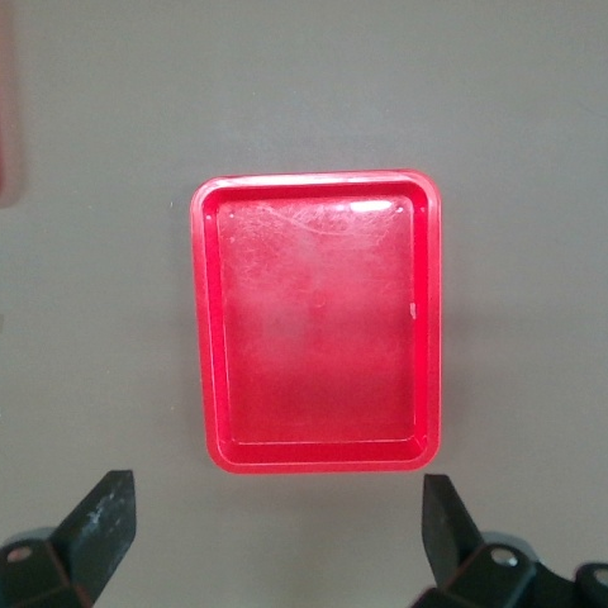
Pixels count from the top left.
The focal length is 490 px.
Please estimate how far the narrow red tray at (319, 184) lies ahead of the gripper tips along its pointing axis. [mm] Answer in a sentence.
For the fingertips to be even with the narrow red tray at (319, 184), the arm must advance 377 mm.

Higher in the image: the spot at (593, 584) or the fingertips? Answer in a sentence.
In the image, the fingertips appear higher than the spot at (593, 584).

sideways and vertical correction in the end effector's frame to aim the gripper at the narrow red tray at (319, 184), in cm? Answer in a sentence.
The alignment correction needed for the narrow red tray at (319, 184) in the end effector's frame is 2 cm to the right and 15 cm up.

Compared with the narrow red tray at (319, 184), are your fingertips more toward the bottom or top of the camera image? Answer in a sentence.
The fingertips are closer to the bottom edge than the narrow red tray at (319, 184).

